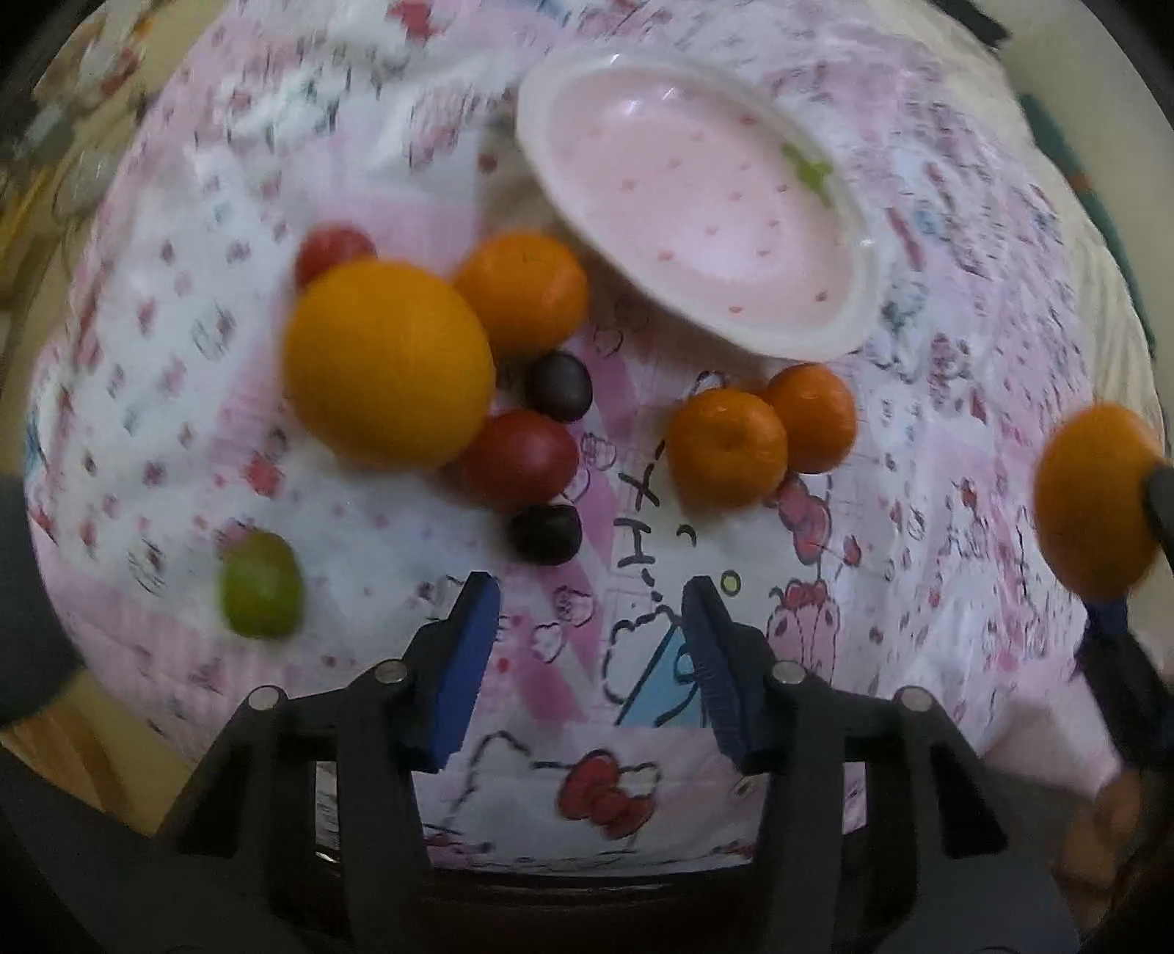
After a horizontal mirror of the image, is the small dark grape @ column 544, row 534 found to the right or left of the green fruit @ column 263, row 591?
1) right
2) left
2
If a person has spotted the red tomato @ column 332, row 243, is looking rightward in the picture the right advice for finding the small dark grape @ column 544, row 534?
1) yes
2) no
1
